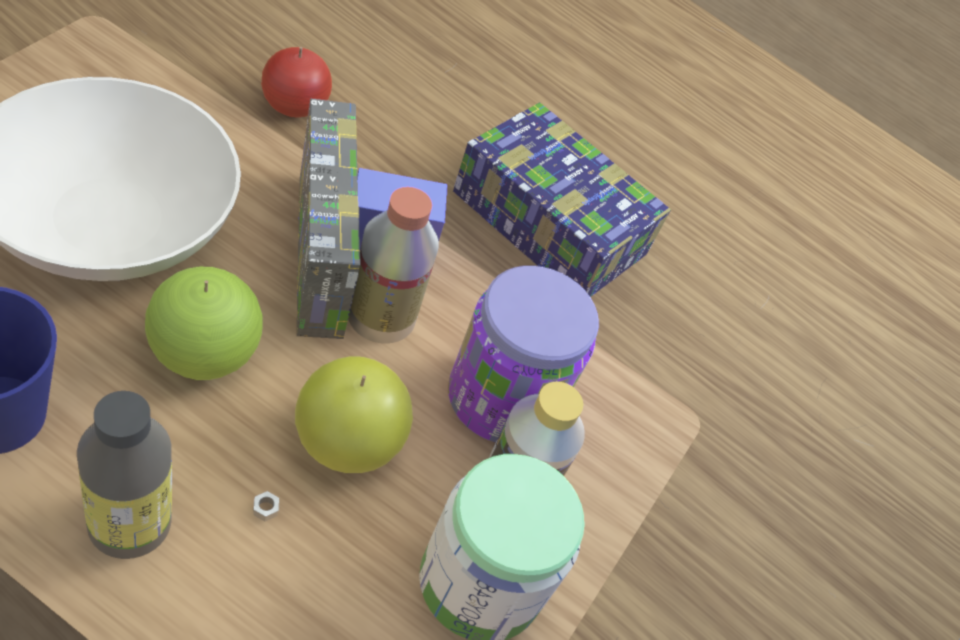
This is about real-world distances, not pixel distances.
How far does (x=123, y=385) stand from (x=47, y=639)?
77.6cm

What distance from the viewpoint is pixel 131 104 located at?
847mm

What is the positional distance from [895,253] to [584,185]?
351 mm

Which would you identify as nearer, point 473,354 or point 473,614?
point 473,614

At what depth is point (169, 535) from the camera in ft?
2.231

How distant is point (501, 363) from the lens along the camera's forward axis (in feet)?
2.321

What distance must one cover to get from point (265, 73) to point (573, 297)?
367 millimetres

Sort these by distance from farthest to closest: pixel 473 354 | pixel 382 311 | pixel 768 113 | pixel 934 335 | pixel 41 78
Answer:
pixel 768 113 > pixel 934 335 > pixel 41 78 > pixel 382 311 > pixel 473 354

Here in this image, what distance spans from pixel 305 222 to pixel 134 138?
0.184 m

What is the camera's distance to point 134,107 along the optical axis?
84.8 cm

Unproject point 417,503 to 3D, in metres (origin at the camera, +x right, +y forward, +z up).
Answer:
(-0.044, 0.736, -0.130)

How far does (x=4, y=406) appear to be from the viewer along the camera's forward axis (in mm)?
629

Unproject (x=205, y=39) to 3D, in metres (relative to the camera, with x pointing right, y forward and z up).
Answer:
(-0.258, 0.977, 0.263)

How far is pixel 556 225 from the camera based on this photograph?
2.816 ft

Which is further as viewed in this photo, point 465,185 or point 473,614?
point 465,185

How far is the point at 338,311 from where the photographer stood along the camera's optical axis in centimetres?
77.6

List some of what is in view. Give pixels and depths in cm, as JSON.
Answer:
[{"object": "jar", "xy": [520, 345], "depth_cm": 69.6}]

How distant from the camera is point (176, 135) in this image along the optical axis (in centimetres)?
85.2
